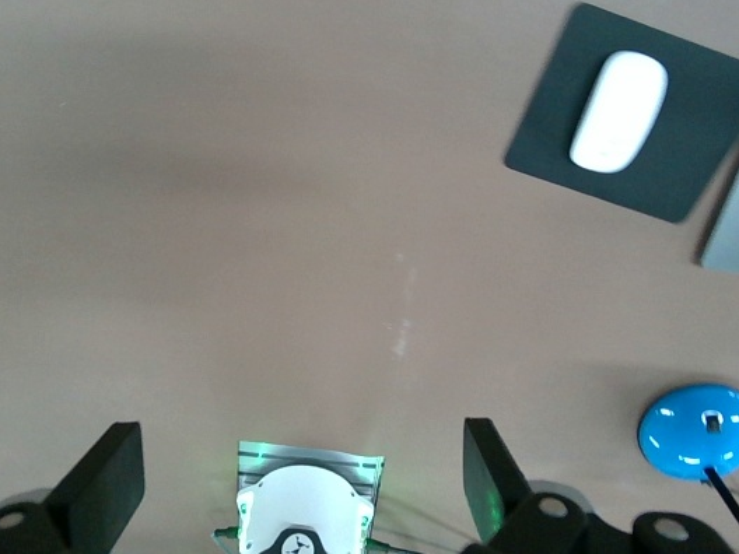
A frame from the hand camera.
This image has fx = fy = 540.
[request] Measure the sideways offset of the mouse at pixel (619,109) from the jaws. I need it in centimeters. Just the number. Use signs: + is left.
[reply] -26.2
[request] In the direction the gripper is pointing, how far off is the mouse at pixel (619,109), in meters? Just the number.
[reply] 0.336
